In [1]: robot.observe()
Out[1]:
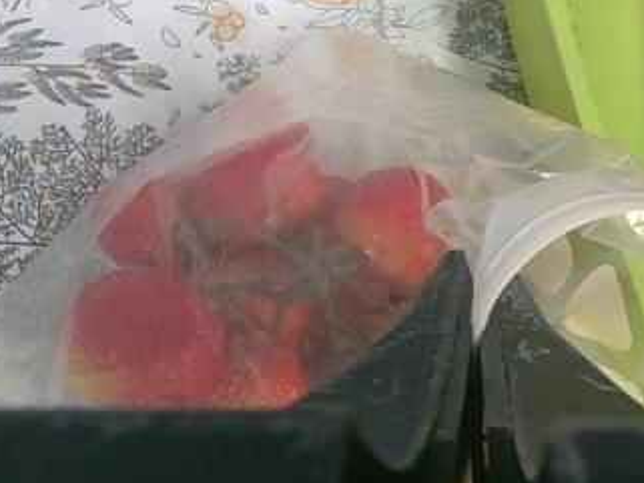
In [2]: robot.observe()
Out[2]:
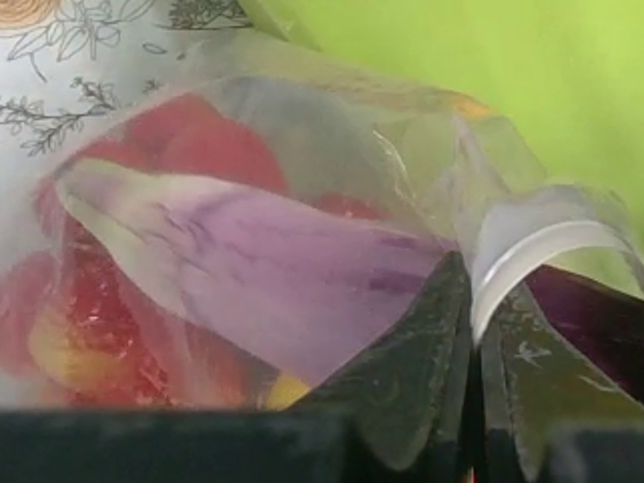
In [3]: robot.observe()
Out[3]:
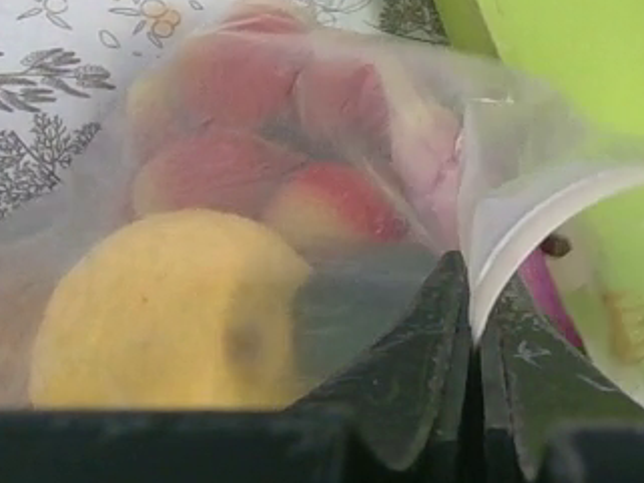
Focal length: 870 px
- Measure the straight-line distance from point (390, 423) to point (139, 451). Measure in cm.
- 4.7 centimetres
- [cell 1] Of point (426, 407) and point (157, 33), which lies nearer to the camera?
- point (426, 407)
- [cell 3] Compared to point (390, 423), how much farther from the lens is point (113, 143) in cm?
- 26.2 centimetres
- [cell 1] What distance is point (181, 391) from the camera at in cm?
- 22.8 centimetres
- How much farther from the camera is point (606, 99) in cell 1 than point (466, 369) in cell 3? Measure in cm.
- 28.0 centimetres
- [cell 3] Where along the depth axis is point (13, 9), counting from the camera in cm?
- 35.9 centimetres
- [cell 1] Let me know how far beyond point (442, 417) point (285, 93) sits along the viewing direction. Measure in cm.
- 24.3 centimetres
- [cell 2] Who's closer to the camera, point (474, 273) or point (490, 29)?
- point (474, 273)
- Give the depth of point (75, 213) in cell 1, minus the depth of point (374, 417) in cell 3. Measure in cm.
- 25.1 centimetres
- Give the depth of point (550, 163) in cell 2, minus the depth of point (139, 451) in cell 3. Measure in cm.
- 35.3 centimetres
